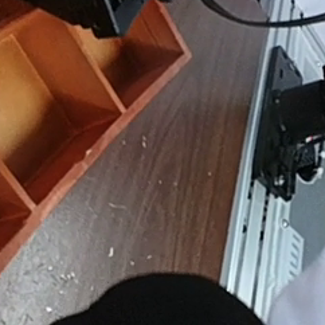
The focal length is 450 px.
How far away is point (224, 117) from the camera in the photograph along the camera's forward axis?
0.441m

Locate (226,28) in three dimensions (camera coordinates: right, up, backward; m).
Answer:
(0.066, 0.147, -0.478)

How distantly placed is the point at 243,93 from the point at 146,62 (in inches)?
6.50

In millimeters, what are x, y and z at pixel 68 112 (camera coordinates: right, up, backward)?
(-62, 33, -294)

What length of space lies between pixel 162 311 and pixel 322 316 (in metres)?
0.031

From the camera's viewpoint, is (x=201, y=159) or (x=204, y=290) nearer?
(x=204, y=290)

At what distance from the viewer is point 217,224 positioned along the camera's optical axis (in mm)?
396

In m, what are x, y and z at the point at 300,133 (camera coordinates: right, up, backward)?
(0.150, 0.032, -0.478)

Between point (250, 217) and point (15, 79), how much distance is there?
26.4cm

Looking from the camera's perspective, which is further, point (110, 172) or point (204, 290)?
point (110, 172)

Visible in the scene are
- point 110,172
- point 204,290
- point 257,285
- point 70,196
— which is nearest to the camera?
point 204,290

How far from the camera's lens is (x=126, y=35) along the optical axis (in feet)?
1.156

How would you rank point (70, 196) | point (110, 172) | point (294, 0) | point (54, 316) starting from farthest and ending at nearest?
point (294, 0)
point (110, 172)
point (70, 196)
point (54, 316)

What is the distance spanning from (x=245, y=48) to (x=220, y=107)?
103 millimetres

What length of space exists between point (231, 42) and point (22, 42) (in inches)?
10.53

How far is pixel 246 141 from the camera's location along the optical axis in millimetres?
461

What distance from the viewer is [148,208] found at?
0.338m

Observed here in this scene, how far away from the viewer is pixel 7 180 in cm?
21.4

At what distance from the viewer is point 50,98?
0.291 m

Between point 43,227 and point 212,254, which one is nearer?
point 43,227

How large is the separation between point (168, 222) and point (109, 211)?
0.060 m

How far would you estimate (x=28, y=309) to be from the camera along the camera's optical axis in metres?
0.246

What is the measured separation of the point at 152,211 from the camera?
34.0 centimetres
